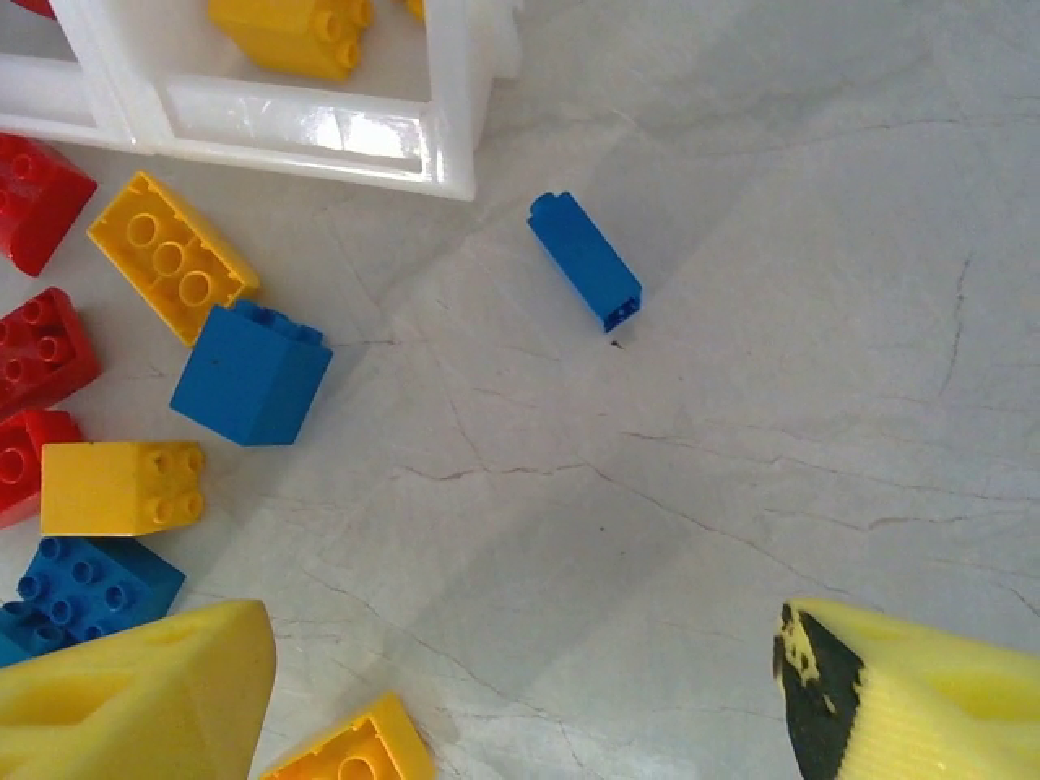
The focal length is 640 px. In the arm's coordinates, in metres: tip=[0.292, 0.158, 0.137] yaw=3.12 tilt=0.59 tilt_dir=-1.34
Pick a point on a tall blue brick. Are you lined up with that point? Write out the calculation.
Tall blue brick: at (95, 589)
Spot straight below the gripper: (582, 536)
Offset right in the picture ≈ -0.174 m
Offset up in the picture ≈ -0.020 m
Picture right, in the arm's axes = (cos(yaw), sin(yaw)) = (cos(3.12), sin(3.12)) = (-1.000, 0.022)
Picture up, in the arm's axes = (-sin(yaw), cos(yaw)) = (-0.022, -1.000)
Move = offset right · picture right + offset up · picture up = -0.174 · (-1.000, 0.022) + (-0.020) · (-0.022, -1.000) = (0.174, 0.016) m
Goal = tip + move = (0.292, 0.158) + (0.174, 0.016) = (0.466, 0.174) m
Distance to move = √(0.174² + 0.016²) = 0.175 m
Lined up (within 0.02 m)? 0.175 ≥ 0.02, so no
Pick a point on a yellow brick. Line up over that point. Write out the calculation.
Yellow brick: at (109, 488)
Spot straight below the gripper: (582, 536)
Offset right in the picture ≈ -0.156 m
Offset up in the picture ≈ 0.017 m
Picture right, in the arm's axes = (cos(yaw), sin(yaw)) = (cos(3.12), sin(3.12)) = (-1.000, 0.022)
Picture up, in the arm's axes = (-sin(yaw), cos(yaw)) = (-0.022, -1.000)
Move = offset right · picture right + offset up · picture up = -0.156 · (-1.000, 0.022) + 0.017 · (-0.022, -1.000) = (0.156, -0.020) m
Goal = tip + move = (0.292, 0.158) + (0.156, -0.020) = (0.448, 0.138) m
Distance to move = √(0.156² + (-0.020)²) = 0.157 m
Lined up to begin with (within 0.02 m)? 0.157 ≥ 0.02, so no
